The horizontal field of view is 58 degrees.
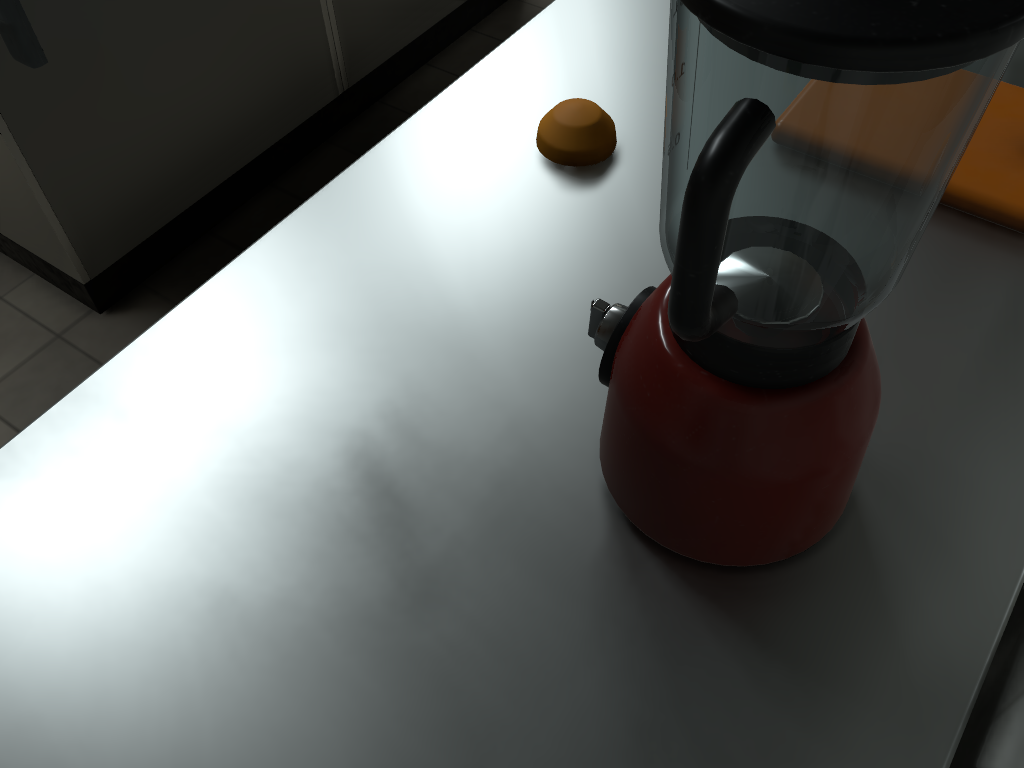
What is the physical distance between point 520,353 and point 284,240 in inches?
9.56

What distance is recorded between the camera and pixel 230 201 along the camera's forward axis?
214.0 cm

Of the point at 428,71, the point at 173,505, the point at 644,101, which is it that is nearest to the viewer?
the point at 173,505

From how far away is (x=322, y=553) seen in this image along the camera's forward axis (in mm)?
611

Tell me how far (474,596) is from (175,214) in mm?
1674

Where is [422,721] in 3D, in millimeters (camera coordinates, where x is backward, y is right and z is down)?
(-541, -52, 197)

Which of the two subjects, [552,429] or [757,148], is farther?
[552,429]

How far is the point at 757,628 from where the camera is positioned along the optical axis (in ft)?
1.87

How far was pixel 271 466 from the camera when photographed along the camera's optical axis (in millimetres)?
656

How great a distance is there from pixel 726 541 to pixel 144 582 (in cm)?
37.2

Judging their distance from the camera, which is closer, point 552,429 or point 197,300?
point 552,429

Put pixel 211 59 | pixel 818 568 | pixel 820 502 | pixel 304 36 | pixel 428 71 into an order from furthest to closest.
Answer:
pixel 428 71, pixel 304 36, pixel 211 59, pixel 818 568, pixel 820 502

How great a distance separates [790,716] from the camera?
53.6 cm

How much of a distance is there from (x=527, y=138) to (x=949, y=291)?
395mm

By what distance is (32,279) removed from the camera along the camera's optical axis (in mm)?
2045

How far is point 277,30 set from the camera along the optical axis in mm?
2029

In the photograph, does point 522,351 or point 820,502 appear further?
point 522,351

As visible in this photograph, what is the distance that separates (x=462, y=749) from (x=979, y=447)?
0.41 metres

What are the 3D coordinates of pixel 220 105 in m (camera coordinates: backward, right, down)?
(-1.989, -0.624, -0.596)

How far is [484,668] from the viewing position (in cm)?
55.9

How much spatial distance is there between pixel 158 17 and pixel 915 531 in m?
1.69

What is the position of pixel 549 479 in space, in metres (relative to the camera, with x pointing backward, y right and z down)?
(-0.641, 0.026, 0.066)

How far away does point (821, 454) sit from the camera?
511 mm
